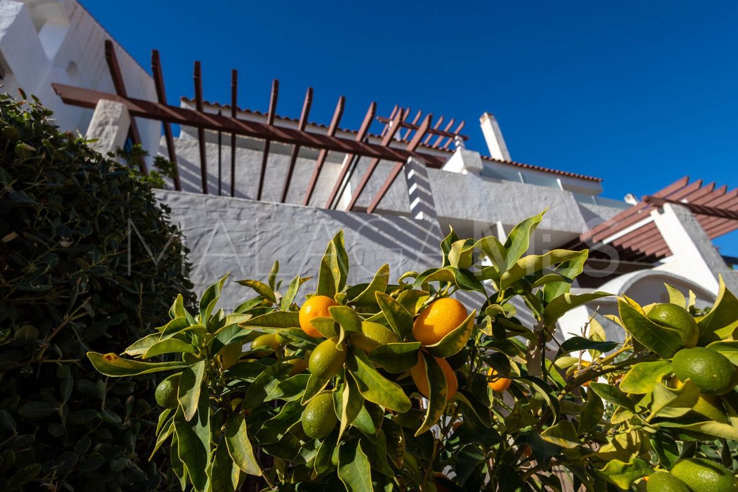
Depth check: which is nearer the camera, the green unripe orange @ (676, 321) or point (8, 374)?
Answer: the green unripe orange @ (676, 321)
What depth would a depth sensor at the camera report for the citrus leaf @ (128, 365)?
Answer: 31.4 cm
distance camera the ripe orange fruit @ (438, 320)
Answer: 30.0 cm
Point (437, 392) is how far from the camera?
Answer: 28.2 cm
